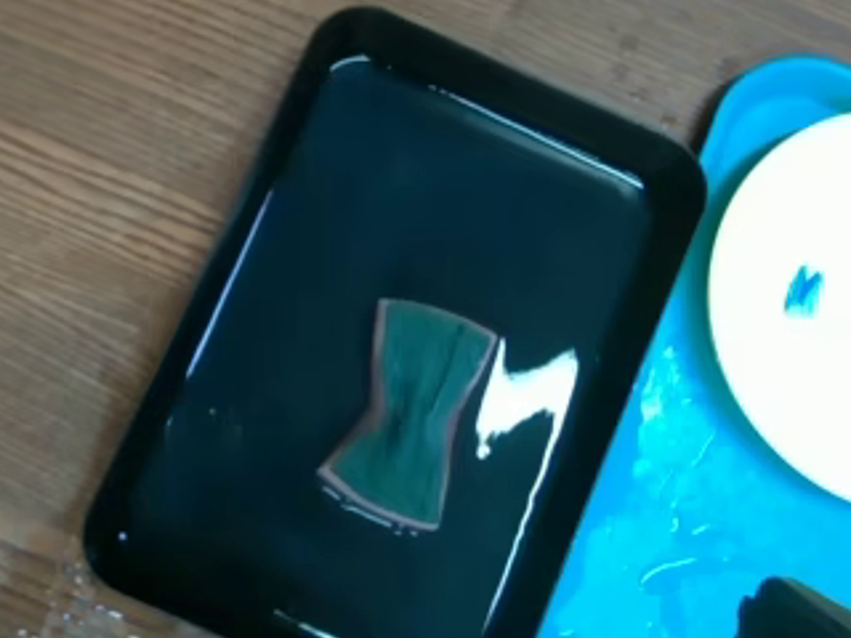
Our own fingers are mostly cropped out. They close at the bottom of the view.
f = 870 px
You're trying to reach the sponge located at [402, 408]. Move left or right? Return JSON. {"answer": "right"}
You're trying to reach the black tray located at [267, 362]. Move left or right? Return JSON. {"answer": "left"}
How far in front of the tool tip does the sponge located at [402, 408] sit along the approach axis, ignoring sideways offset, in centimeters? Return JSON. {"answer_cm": 26.2}
